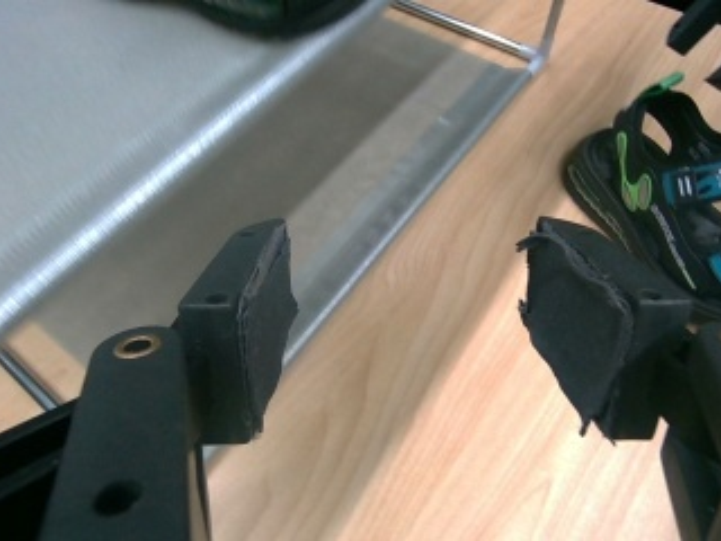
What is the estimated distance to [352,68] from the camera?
467 millimetres

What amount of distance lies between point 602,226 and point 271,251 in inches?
13.02

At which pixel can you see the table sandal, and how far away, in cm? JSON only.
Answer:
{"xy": [697, 215], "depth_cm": 31.0}

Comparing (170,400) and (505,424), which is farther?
(505,424)

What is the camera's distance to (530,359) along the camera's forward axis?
1.029 ft

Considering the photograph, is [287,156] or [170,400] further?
[287,156]

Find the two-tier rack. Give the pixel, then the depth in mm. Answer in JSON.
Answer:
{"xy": [70, 136], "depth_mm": 177}

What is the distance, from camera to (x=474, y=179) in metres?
0.392

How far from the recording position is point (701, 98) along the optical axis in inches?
16.53

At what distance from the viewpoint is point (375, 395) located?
0.309 m

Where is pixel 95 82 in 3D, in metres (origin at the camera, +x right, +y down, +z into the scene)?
(-0.102, -0.073, 0.192)

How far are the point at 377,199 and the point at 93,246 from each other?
0.846 ft

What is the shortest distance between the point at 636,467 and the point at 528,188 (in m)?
0.211

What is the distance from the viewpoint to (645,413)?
0.081 m

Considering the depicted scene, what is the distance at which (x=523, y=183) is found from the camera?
15.19 inches

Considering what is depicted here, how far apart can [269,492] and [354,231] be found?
188 millimetres

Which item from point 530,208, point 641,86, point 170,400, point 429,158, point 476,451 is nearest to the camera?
point 170,400

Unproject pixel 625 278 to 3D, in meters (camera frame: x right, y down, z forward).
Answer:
(0.045, 0.001, 0.081)

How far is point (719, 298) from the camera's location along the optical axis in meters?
0.294
